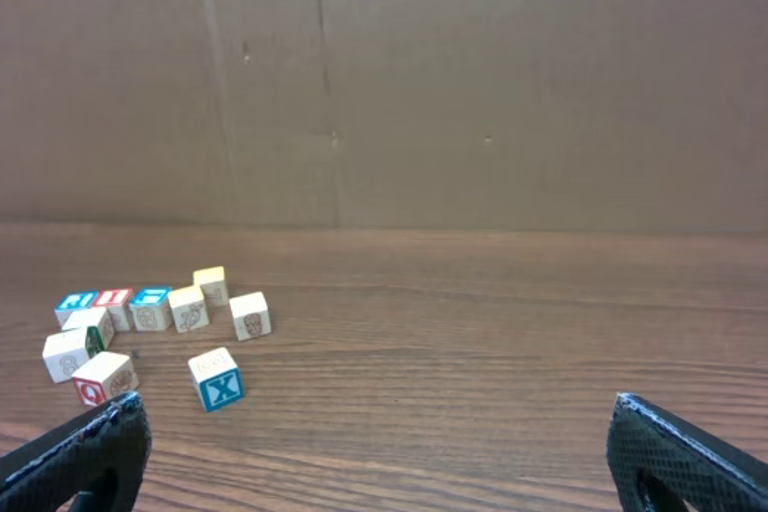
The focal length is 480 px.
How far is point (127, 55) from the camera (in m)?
0.62
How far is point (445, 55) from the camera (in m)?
0.55
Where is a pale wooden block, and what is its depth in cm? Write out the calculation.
Position in the image: (250, 308)
Edge pixels: (246, 294), (255, 336)
Span in the image = √((255 − 246)² + (336 − 294)²) = 43 px
Actual span ≈ 3.9 cm
Depth = focal length × actual span ÷ span in the image = 480 × 3.9 ÷ 43 = 43.5 cm
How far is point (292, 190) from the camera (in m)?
0.65
